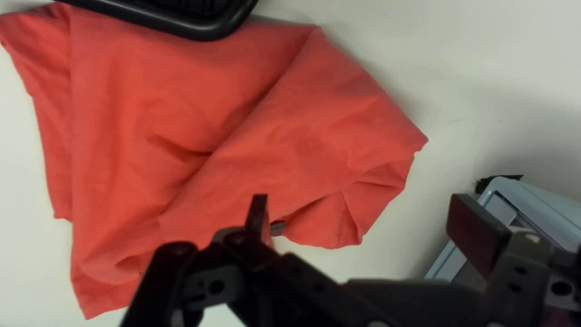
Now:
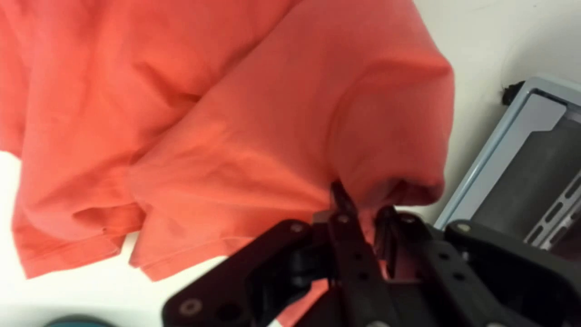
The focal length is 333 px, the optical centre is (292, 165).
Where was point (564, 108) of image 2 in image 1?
[515, 213]
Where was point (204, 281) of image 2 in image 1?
on the gripper
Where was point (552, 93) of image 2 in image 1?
[508, 197]
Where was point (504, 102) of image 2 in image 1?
[477, 192]
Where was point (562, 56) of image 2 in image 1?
[524, 158]
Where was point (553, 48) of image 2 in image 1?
[516, 152]
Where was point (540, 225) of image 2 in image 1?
hidden
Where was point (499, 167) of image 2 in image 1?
hidden
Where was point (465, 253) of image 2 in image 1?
on the gripper
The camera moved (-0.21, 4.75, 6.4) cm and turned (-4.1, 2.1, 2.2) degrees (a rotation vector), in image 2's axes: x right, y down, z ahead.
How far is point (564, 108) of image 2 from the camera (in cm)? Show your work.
In image 1: (515, 213)
Lens distortion: small
Without the rotation = (515, 213) rotated by (4.1, -2.1, -2.2) degrees = (497, 180)
Shift in y = 180 - 108 = 72 px
Pixels from centre = 180 - 165 = 15 px
Depth = (focal length * move down - pixels from centre * move ahead) / shift = (333 * 4.75 - 15 * 6.4) / 72 = (1581.75 - 96) / 72 = 1485.75 / 72 = 20.6 cm
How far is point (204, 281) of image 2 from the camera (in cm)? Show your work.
In image 1: it moves with the camera, so can't triangulate
Depth ≈ 9.4 cm
